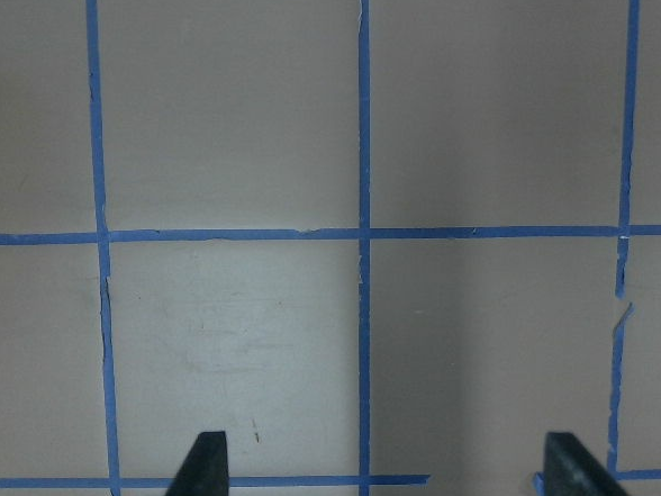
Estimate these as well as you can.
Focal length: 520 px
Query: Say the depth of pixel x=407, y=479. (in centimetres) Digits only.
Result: 49.9
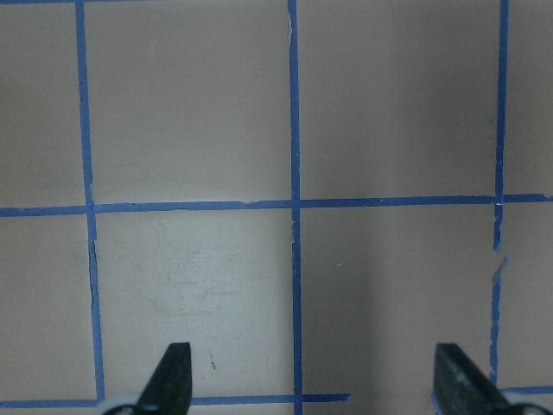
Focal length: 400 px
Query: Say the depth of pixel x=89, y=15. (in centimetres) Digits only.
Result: 45.0
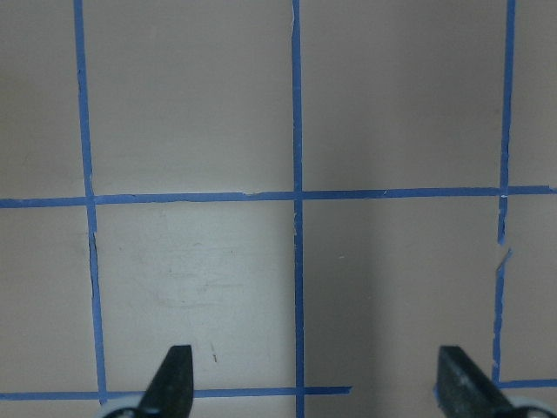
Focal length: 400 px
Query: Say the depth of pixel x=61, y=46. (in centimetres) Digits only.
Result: 44.7
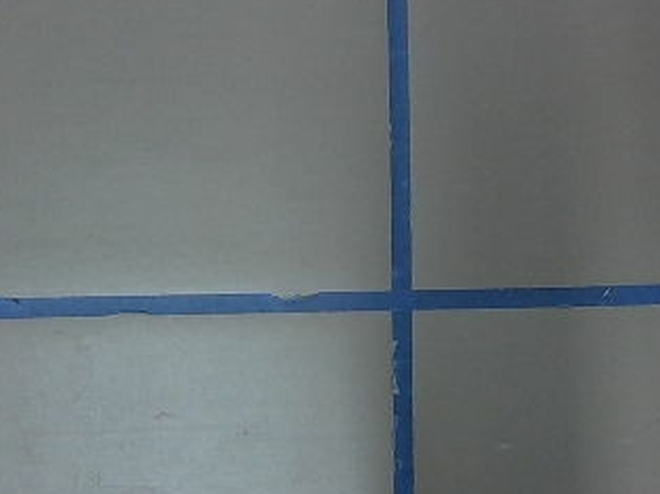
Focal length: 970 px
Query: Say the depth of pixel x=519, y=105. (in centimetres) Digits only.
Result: 47.2
